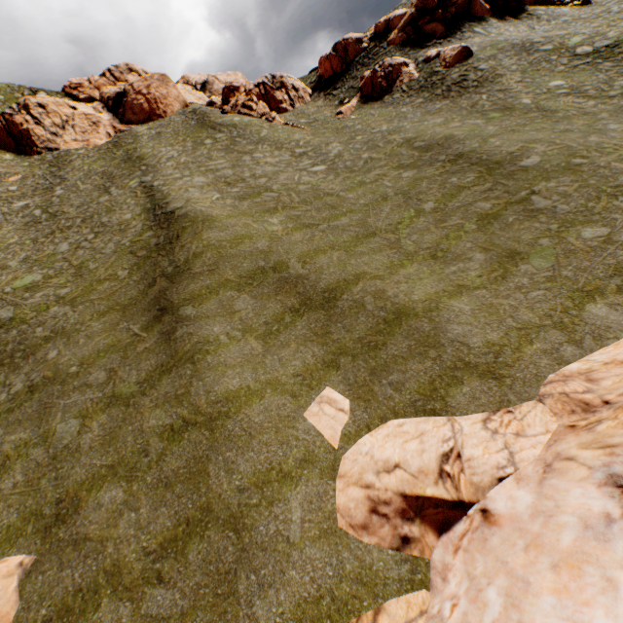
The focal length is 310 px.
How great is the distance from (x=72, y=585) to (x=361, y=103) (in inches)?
1764

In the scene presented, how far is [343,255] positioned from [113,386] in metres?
12.4

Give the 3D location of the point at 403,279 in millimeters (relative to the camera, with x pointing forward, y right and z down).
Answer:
(14312, 4227, -1454)

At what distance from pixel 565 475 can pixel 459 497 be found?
2341 mm

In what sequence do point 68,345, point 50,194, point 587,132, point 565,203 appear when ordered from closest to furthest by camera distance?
point 565,203 < point 68,345 < point 587,132 < point 50,194

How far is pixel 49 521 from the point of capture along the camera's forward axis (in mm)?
10234

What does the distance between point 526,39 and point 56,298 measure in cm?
4712

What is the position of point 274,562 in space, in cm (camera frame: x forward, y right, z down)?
(791, -93, 637)

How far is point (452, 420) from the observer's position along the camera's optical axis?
31.4 feet

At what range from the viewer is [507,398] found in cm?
959

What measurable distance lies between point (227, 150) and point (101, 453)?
2832 centimetres

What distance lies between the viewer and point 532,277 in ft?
42.0

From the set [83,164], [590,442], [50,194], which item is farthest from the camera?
[83,164]

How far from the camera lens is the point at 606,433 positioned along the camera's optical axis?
275 inches

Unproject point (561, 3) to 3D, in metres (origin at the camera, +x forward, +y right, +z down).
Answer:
(39.84, 31.94, -39.41)

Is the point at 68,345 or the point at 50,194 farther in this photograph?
the point at 50,194

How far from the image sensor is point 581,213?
47.0ft

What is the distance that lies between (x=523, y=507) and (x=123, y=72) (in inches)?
3223

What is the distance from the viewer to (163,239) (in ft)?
66.2

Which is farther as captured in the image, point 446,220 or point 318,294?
point 446,220

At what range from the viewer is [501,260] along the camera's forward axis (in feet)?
45.8

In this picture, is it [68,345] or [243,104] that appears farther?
[243,104]

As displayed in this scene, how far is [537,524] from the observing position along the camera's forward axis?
618 centimetres
